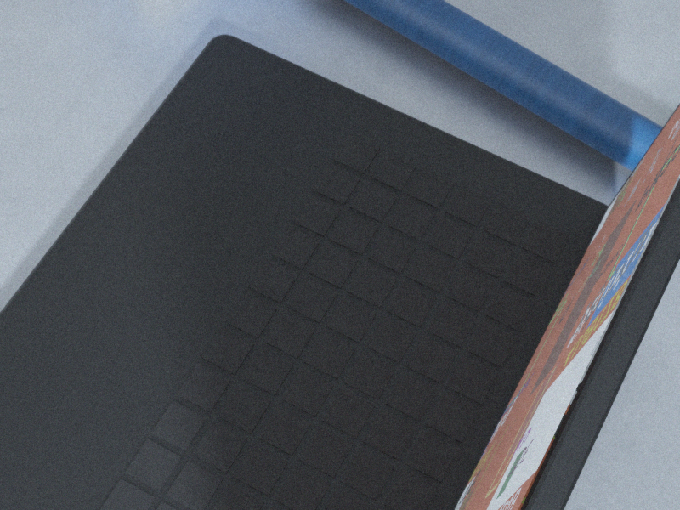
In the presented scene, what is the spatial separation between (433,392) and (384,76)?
0.571 feet

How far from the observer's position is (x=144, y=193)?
1.781 feet

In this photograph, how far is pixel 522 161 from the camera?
0.572 metres

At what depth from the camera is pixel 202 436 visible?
1.597 ft

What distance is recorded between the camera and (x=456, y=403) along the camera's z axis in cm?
49.6

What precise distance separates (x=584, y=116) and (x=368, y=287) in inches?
5.22

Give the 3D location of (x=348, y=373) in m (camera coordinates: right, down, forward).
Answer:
(0.004, 0.049, 0.502)

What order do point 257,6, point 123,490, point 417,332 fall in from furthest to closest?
point 257,6, point 417,332, point 123,490

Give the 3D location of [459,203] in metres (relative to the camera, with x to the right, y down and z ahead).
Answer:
(0.054, -0.023, 0.544)

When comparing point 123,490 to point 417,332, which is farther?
point 417,332

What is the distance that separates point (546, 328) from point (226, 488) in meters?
0.151

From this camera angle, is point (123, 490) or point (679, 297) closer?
point (123, 490)

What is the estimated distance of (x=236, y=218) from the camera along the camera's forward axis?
0.538 metres

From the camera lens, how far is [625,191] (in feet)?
1.620

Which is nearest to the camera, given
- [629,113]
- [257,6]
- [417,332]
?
[417,332]

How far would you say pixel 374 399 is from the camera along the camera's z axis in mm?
497

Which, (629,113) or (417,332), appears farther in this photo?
(629,113)

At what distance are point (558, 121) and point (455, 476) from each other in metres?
0.182

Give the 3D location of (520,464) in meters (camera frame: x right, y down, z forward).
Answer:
(0.050, 0.058, 0.334)

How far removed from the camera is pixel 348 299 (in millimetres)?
518

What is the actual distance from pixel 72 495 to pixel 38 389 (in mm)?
48

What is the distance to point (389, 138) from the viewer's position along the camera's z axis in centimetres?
56.2

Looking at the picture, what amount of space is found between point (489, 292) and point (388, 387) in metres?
0.063
